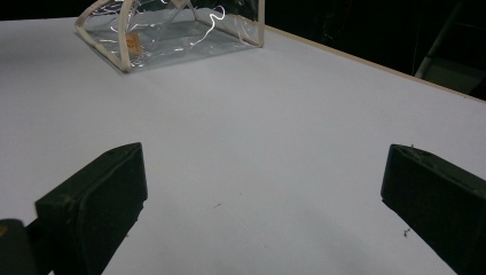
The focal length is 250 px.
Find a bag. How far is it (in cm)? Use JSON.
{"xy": [131, 39], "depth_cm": 34.4}
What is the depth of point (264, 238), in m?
0.156
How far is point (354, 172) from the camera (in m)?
0.212
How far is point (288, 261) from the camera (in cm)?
14.5
